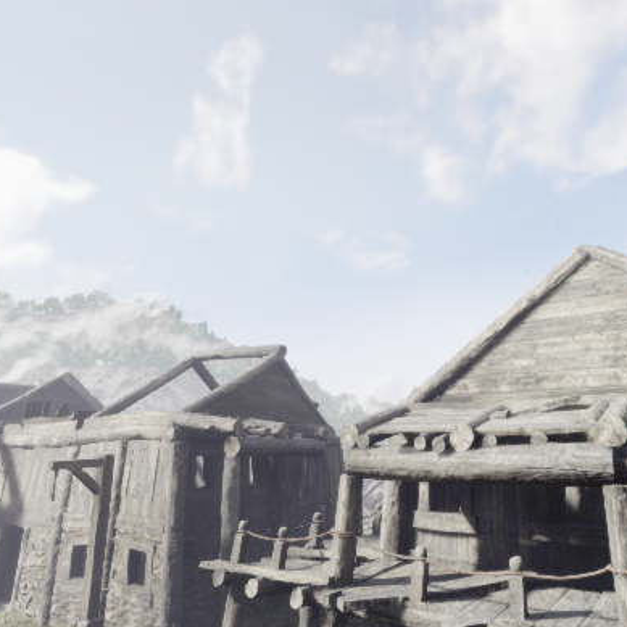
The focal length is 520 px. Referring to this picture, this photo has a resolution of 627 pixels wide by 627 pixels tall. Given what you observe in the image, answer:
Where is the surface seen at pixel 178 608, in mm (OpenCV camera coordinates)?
(-3389, 7474, 13827)

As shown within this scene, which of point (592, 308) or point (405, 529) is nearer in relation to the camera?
point (592, 308)

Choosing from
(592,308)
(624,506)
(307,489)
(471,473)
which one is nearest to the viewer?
(624,506)

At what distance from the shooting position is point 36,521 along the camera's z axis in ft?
58.1

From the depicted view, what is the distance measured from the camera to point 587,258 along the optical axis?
399 inches

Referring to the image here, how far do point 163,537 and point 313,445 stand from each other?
5154 mm

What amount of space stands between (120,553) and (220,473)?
3.37 m

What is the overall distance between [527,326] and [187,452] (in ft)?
32.8

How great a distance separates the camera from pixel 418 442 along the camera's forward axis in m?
9.12

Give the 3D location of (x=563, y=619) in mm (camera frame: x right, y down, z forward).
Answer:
(3464, 4206, 7198)

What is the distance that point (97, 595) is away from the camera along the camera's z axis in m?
12.7

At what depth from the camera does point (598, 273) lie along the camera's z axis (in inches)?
393

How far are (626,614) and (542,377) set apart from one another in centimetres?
459

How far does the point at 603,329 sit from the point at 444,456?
164 inches

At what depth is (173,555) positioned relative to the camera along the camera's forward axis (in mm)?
14192

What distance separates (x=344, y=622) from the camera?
900 centimetres

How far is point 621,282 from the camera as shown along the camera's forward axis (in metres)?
9.68

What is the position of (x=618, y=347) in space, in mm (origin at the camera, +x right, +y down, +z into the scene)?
(5800, 639, 9537)

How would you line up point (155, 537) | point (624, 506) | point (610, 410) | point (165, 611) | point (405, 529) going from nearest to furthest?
point (624, 506) → point (610, 410) → point (405, 529) → point (165, 611) → point (155, 537)

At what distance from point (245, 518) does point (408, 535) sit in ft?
23.5

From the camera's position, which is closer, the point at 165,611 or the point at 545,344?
the point at 545,344

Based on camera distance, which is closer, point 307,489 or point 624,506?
point 624,506

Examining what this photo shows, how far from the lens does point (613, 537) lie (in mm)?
6852
